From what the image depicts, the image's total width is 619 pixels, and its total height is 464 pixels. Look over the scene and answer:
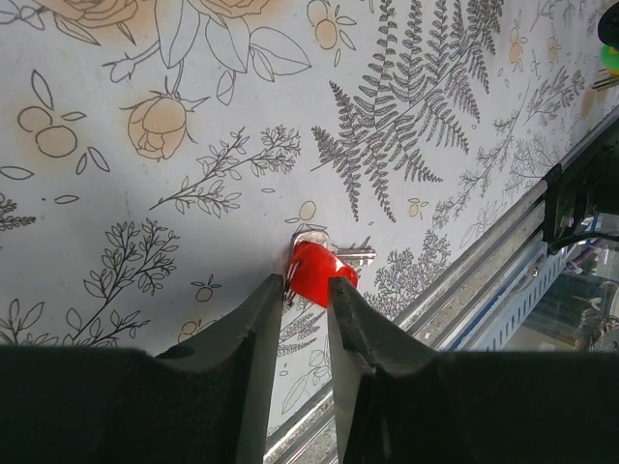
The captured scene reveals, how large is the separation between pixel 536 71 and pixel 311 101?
0.657ft

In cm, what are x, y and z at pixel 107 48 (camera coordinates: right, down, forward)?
(-5.3, -4.9, 9.7)

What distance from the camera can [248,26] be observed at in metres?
0.119

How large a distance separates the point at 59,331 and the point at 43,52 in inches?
2.86

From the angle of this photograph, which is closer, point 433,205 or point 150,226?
point 150,226

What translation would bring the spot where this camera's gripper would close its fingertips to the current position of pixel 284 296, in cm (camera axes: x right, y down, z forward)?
(-0.7, 0.6, 0.7)

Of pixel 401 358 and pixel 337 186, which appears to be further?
pixel 337 186

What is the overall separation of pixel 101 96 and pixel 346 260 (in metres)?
0.115

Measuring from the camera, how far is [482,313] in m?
0.291

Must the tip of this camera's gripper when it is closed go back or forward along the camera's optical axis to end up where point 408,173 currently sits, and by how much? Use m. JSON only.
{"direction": "forward", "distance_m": 0.041}

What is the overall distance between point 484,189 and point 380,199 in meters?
0.104

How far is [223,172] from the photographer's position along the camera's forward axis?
12.6 cm

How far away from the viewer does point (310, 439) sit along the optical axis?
7.52 inches

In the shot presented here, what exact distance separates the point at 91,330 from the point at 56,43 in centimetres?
7.7

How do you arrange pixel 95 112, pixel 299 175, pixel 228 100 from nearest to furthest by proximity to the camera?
pixel 95 112, pixel 228 100, pixel 299 175

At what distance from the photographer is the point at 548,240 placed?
1.113 feet

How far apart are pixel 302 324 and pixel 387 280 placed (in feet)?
0.189

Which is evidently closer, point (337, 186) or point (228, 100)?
point (228, 100)

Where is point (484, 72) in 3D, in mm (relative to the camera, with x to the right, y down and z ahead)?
(98, -94, 213)

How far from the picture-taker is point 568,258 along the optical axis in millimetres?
403

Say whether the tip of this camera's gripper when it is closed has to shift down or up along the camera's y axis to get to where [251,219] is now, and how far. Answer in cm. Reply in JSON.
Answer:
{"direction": "up", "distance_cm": 2.5}

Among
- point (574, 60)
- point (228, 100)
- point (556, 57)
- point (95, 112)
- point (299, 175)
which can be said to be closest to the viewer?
point (95, 112)

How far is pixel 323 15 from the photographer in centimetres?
13.6

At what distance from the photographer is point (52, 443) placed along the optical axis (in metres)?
0.029

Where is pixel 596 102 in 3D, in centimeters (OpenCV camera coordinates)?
(26.7, -12.6, 34.9)

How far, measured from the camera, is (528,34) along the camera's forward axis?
23.5 cm

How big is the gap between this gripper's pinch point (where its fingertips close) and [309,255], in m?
0.012
